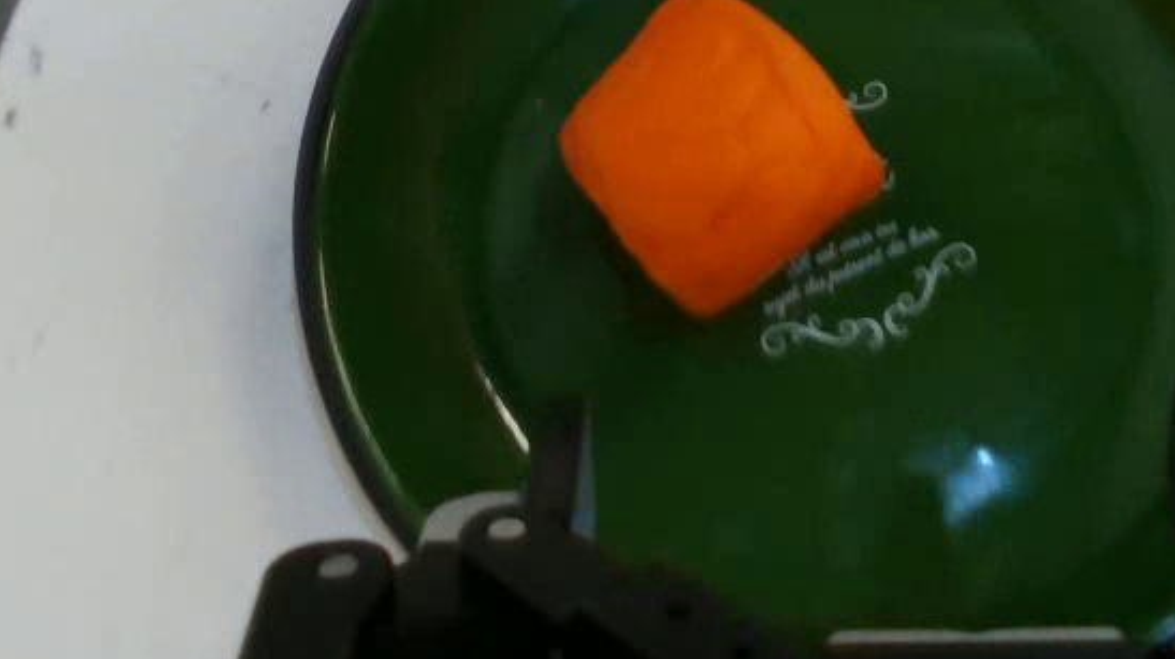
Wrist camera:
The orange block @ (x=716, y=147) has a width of 5.1 centimetres.
